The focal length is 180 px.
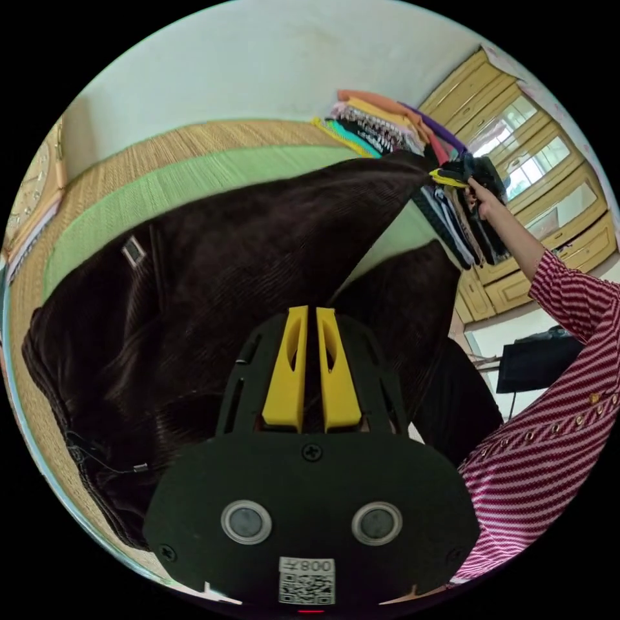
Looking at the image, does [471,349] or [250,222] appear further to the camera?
[471,349]

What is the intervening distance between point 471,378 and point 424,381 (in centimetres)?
14.7

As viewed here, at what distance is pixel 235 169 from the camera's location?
0.292 meters

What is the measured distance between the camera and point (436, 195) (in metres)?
0.471

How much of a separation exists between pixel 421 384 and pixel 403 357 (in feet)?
0.220

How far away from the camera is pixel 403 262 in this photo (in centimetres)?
36.6

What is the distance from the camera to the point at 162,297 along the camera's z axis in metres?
0.173

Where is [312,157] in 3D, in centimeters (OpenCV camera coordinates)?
(0.1, -46.1, 41.1)

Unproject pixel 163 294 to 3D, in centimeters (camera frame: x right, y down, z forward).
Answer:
(-17.8, -2.6, 17.4)

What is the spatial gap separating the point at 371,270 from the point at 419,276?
0.147m

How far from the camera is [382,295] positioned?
30.3cm

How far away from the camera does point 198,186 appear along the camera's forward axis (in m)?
0.248

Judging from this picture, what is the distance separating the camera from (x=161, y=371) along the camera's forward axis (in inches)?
5.66

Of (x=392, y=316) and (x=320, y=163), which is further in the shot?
(x=320, y=163)

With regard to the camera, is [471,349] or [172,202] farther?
[471,349]

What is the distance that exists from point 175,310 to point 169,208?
0.197 metres

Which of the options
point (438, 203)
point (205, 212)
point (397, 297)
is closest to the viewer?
point (205, 212)

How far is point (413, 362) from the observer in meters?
0.280

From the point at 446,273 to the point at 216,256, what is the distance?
0.555m

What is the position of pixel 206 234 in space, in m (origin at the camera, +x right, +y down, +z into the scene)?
(-0.148, -0.116, 0.217)

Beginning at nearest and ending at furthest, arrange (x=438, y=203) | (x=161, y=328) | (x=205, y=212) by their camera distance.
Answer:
(x=161, y=328) < (x=205, y=212) < (x=438, y=203)

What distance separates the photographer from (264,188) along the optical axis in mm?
283

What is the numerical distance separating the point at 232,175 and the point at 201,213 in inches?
5.74
